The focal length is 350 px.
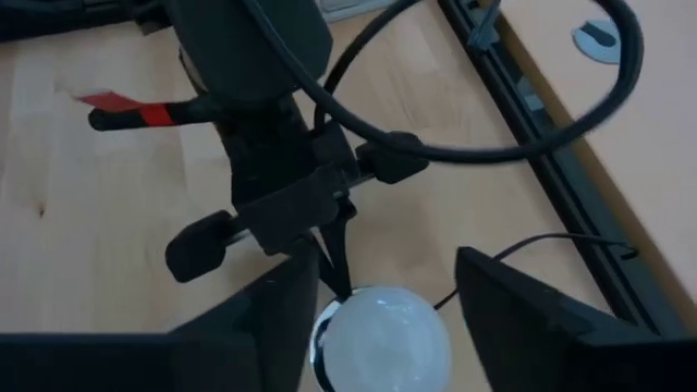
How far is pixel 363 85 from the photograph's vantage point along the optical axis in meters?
0.398

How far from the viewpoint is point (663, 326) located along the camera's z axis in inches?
11.31

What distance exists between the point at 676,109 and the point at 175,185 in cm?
54.6

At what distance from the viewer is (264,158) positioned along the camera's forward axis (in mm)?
194

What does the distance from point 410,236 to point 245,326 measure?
277 millimetres

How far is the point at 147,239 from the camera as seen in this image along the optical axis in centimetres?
32.0

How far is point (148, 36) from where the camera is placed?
420mm

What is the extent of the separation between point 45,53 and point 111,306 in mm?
319

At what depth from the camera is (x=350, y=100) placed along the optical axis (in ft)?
1.277

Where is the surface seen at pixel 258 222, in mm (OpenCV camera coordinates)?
(-48, 13, 181)

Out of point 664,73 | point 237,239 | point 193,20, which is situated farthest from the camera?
point 664,73

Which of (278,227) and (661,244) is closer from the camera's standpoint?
(278,227)

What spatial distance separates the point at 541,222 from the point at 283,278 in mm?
322

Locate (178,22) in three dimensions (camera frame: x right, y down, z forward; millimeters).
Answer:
(-69, -69, 139)

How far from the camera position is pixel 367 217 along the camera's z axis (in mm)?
334

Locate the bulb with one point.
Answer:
(381, 338)

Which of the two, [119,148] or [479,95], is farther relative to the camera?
[479,95]

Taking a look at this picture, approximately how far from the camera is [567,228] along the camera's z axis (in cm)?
33.2
